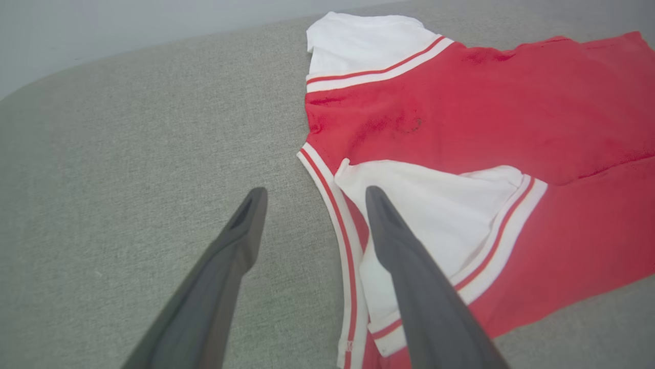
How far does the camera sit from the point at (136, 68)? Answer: 27.9 centimeters
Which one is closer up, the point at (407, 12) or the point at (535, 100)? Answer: The point at (535, 100)
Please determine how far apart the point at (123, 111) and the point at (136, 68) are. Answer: 7.0 centimeters
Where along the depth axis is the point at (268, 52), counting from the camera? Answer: 28.2 centimeters
